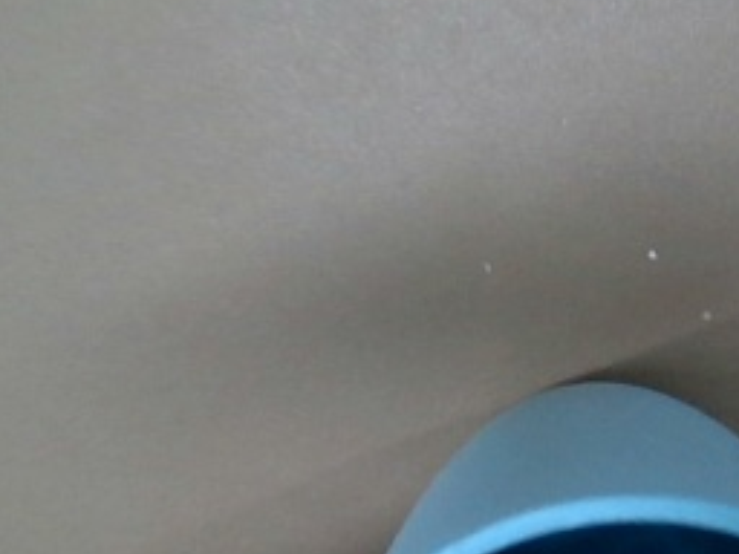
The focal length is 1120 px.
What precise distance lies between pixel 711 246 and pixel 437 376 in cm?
6.1

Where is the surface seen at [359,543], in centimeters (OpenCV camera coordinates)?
(-0.2, 5.6, 23.6)

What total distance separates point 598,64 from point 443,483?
8.6cm

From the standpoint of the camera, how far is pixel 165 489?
240 mm

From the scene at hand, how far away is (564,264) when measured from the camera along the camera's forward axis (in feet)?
0.721

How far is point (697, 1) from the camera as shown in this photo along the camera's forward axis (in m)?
0.208

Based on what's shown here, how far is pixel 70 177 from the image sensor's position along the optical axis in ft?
0.763

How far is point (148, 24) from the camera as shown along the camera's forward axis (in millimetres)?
225

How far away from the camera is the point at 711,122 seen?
0.211 meters

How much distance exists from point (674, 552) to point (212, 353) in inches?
4.09

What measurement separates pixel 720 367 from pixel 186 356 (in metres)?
0.109

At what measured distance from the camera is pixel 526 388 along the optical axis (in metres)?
0.225

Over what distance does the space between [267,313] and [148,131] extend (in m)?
0.042

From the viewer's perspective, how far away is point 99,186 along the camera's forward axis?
0.761 feet

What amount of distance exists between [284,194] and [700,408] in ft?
0.308

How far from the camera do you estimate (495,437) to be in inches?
7.74

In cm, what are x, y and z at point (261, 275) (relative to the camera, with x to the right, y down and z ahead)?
(-2.1, 0.0, 23.0)

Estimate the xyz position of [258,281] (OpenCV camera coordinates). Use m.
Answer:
(-0.022, 0.001, 0.230)
